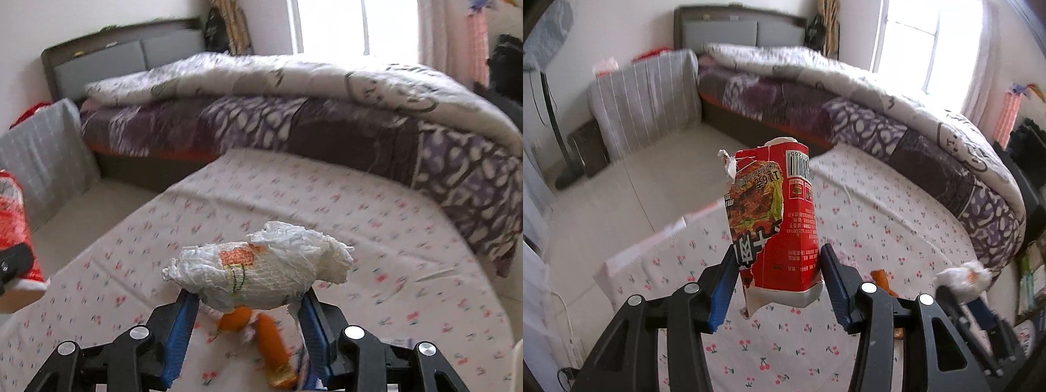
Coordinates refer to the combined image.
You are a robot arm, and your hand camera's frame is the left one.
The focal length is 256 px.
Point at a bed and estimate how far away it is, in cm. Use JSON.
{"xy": [290, 117], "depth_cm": 49.6}
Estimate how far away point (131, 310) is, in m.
0.269
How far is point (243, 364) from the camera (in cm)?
21.0
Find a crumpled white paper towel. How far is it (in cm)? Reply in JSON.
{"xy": [261, 270], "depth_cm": 9.8}
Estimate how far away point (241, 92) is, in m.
0.634
